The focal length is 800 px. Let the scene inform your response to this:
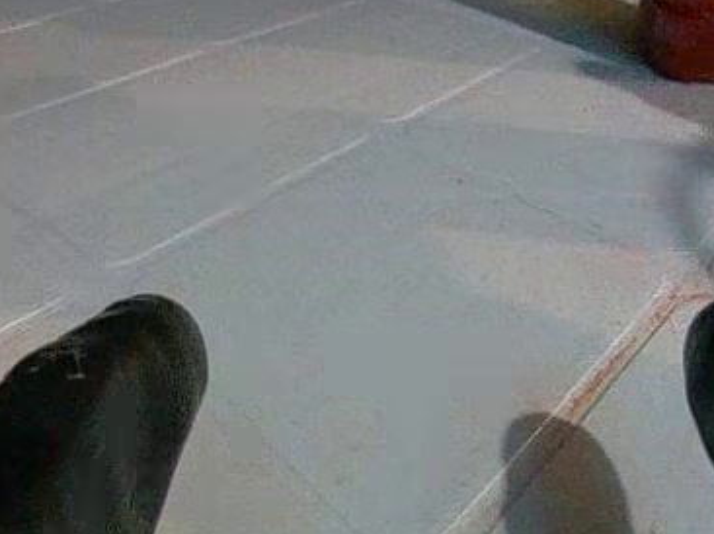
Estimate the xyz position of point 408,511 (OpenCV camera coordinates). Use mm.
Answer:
(9, 43, 137)

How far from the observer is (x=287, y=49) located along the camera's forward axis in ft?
1.15

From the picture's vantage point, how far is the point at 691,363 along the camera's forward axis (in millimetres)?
99

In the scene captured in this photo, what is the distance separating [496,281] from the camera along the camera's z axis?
19.6 centimetres

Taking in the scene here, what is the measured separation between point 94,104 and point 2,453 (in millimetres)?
263

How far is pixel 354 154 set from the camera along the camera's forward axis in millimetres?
260

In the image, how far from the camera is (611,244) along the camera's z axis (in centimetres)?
20.7

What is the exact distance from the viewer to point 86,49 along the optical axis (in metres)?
0.37

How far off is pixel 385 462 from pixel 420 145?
0.14 m

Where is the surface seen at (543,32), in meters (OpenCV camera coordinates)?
(0.083, -0.104, 0.353)

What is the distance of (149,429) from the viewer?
3.47 inches

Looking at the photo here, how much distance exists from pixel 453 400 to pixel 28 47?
0.30m

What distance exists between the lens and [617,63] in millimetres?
317

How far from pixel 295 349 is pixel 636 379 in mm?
73

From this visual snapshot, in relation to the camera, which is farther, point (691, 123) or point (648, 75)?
point (648, 75)

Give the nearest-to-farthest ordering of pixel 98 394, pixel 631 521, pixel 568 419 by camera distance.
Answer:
pixel 98 394
pixel 631 521
pixel 568 419

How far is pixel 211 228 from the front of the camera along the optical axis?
0.737ft

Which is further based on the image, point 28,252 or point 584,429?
point 28,252

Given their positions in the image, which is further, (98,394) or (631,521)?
(631,521)

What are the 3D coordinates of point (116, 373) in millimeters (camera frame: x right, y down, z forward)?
(-24, 11, 81)

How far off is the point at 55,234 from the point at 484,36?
0.689 feet

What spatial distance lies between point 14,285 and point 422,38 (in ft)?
0.71

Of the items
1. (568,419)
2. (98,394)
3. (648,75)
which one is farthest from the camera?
(648,75)
